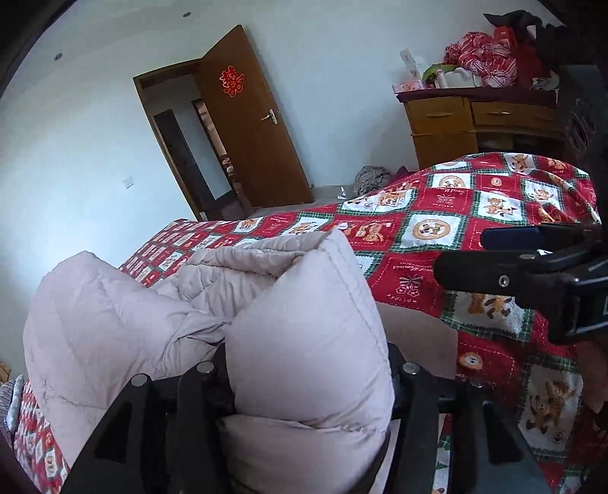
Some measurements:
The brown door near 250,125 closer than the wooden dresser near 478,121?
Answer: no
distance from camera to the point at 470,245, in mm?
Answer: 226 millimeters
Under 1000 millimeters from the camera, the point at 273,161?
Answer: no
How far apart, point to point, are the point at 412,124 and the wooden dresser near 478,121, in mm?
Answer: 328 millimeters
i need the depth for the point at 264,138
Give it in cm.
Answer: 202.8 centimeters
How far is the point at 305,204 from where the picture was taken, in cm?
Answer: 230.8 centimeters
